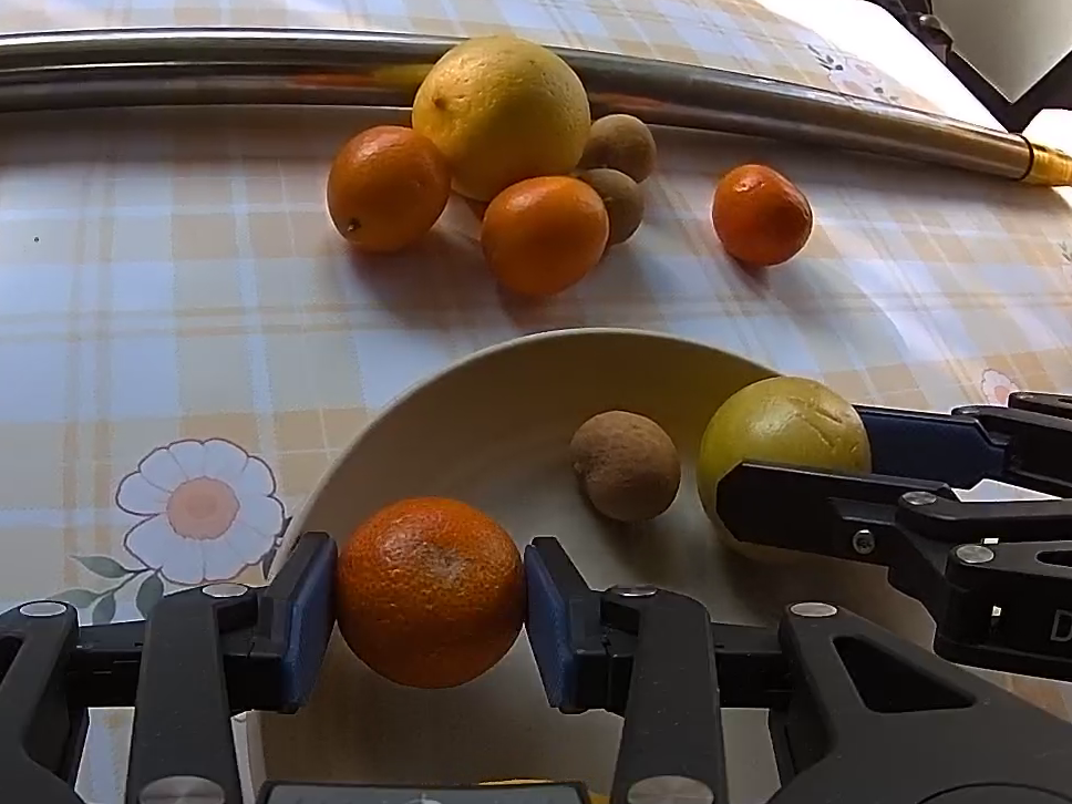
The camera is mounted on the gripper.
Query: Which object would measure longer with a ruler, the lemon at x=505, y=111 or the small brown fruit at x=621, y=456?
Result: the lemon
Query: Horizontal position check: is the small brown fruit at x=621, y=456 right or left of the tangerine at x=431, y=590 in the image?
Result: right
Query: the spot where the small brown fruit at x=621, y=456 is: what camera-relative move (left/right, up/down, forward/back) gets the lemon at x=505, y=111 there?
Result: right by 2.4 cm; down by 9.8 cm; back by 4.4 cm
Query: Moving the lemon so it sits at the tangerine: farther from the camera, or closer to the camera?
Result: closer
